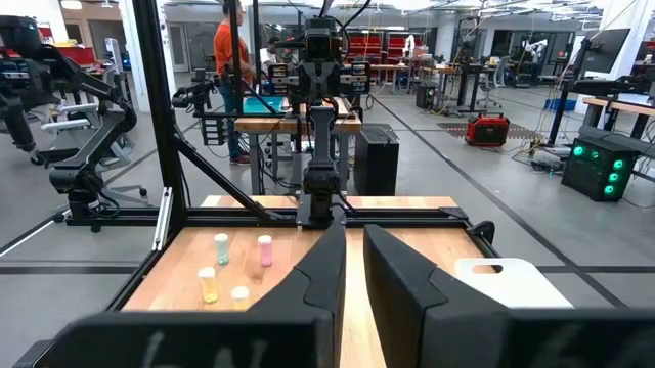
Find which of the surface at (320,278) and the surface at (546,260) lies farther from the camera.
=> The surface at (546,260).
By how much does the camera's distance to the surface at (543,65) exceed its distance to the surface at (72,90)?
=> 423 cm.
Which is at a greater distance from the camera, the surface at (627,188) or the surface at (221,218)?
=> The surface at (627,188).
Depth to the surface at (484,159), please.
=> 363 cm.
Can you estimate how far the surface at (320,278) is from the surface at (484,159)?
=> 398 cm.
